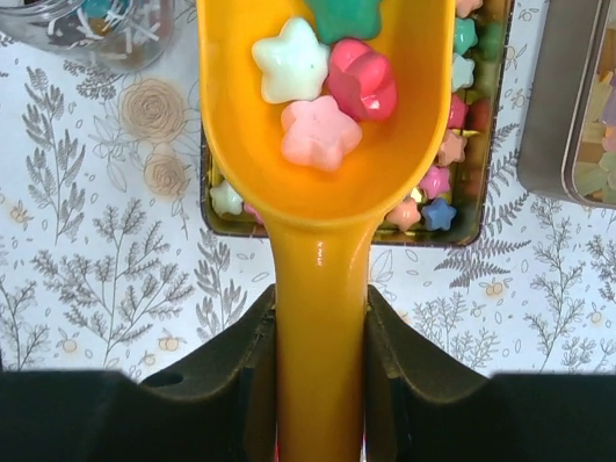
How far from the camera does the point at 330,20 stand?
11.8cm

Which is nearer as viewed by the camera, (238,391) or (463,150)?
(238,391)

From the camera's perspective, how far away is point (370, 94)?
4.62 inches

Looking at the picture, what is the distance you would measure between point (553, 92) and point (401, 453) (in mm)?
300

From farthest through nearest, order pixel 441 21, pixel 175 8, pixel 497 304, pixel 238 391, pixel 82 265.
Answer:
pixel 497 304 → pixel 82 265 → pixel 175 8 → pixel 441 21 → pixel 238 391

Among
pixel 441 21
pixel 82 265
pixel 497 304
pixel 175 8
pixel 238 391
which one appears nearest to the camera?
pixel 238 391

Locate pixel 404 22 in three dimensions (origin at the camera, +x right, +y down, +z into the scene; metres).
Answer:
(0.025, -0.053, 0.116)

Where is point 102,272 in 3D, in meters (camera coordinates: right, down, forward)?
(-0.140, 0.028, 0.315)

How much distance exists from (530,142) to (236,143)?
0.877 feet

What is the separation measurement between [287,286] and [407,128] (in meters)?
0.049

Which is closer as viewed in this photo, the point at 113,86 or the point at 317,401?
the point at 317,401

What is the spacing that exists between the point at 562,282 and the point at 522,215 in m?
0.067

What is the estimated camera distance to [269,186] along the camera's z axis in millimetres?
111

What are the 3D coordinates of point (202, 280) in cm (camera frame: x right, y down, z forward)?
(-7.4, 3.5, 32.2)

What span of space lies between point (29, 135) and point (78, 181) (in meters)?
0.040

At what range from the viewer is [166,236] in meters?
0.314

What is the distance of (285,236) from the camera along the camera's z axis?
10.4cm

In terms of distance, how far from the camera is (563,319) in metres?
0.356

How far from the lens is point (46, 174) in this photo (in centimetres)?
29.9

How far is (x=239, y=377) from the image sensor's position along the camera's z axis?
77mm

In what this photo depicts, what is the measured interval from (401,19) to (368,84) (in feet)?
0.064

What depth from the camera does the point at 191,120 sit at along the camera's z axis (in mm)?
301

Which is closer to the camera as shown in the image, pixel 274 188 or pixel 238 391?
pixel 238 391
